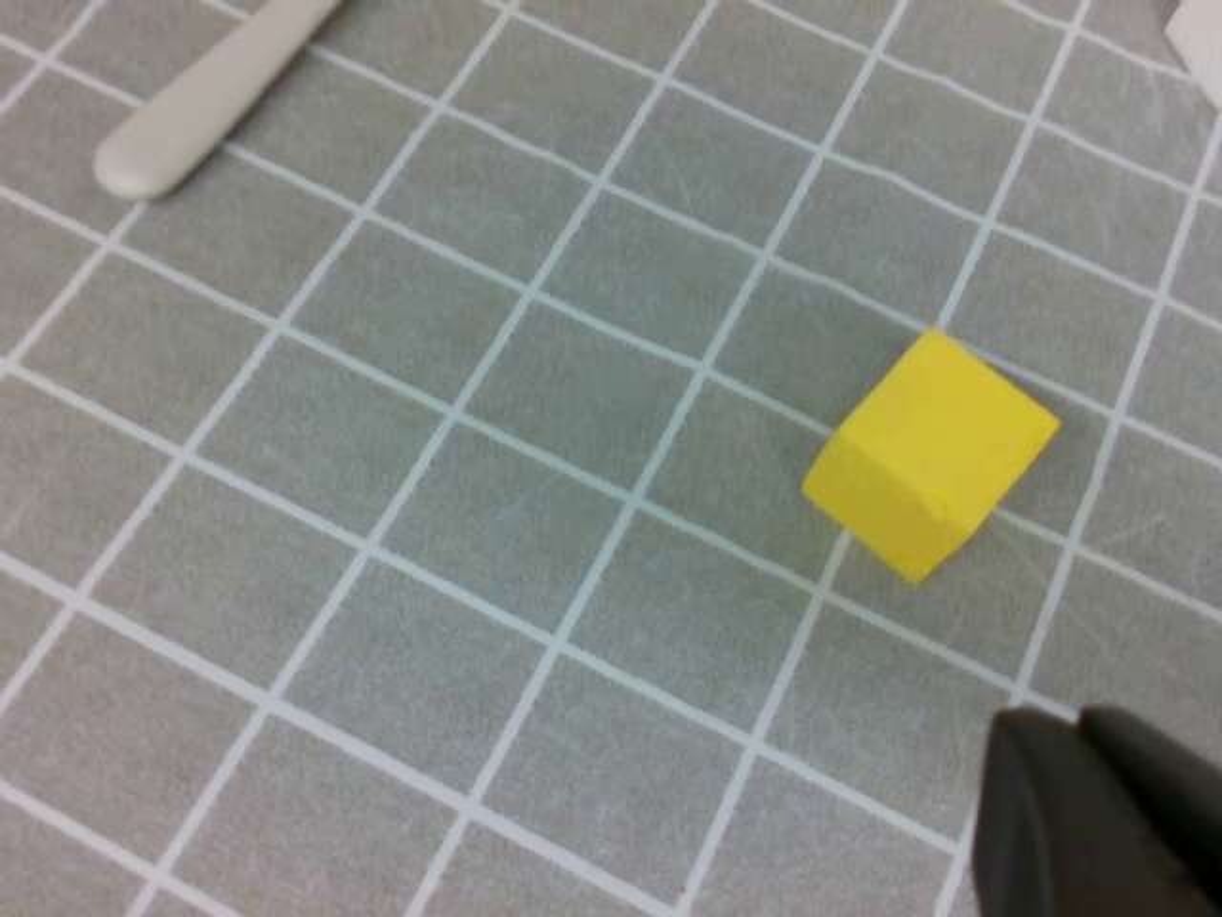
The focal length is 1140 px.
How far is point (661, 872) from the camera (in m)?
0.24
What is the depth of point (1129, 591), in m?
0.27
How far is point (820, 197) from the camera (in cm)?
31.2
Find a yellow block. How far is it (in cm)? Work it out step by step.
Position in the image: (944, 438)
Edge pixels: (859, 537), (994, 373)
Size in the image = √((994 - 859)² + (537 - 373)²) = 212 px
Real size ≈ 4.7 cm
Depth = focal length · real size / size in the image = 1140 · 4.7 / 212 = 25.3 cm
